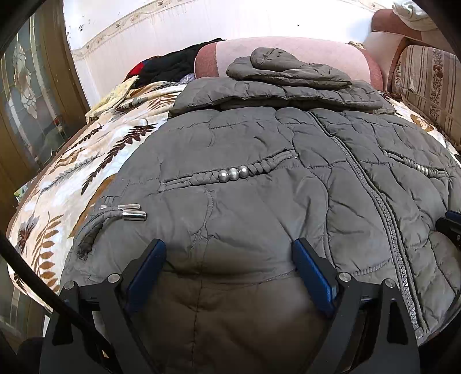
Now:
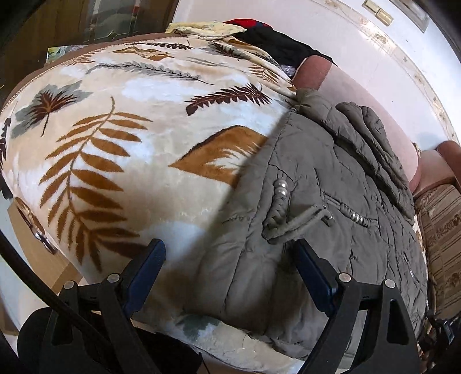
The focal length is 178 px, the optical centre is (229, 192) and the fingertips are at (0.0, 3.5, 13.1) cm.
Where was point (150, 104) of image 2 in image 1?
[64, 202]
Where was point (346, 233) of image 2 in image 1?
[188, 208]
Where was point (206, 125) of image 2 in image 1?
[89, 193]
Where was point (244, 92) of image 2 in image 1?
[124, 141]
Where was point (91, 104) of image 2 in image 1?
[40, 223]
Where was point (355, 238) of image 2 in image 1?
[220, 205]
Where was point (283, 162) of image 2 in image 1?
[115, 186]
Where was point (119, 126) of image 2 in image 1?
[50, 229]
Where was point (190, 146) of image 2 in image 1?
[78, 217]
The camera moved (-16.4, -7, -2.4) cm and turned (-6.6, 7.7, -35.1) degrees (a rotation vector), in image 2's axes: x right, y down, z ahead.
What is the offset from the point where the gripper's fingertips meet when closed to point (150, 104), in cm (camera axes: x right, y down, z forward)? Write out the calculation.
In image 1: (64, 202)
Lens distortion: too large to triangulate
Depth ≈ 18.3 cm
Right of the camera ≈ -9.7 cm
Down from the camera ≈ -10.8 cm
From the fingertips = (right, down, depth) - fingertips = (-9.7, -10.8, 18.3) - (0.0, 3.5, 13.1) = (-9.7, -14.3, 5.2) cm
Would the fingertips close on that exact spot? no
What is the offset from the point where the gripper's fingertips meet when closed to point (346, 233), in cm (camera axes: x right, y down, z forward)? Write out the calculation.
In image 1: (188, 208)
Lens distortion: too large to triangulate
Depth ≈ 14.9 cm
Right of the camera ≈ 11.9 cm
Down from the camera ≈ 4.2 cm
From the fingertips = (right, down, depth) - fingertips = (11.9, 4.2, 14.9) - (0.0, 3.5, 13.1) = (11.9, 0.7, 1.8) cm
Would the fingertips close on that exact spot? no
